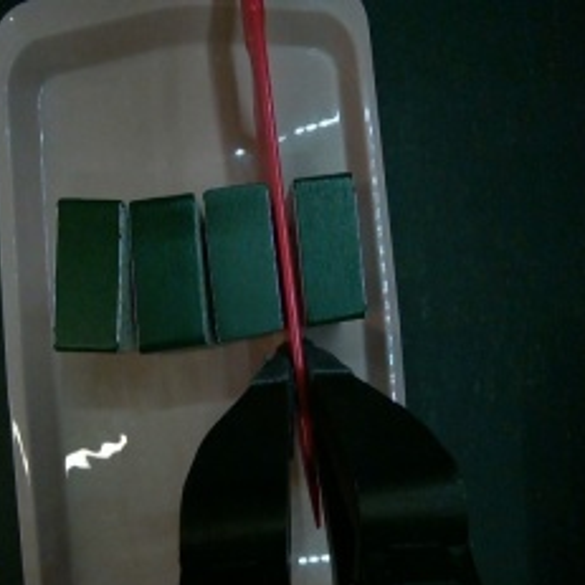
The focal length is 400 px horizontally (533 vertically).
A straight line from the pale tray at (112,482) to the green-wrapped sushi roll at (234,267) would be 3 inches long.
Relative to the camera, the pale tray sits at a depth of 6 inches.
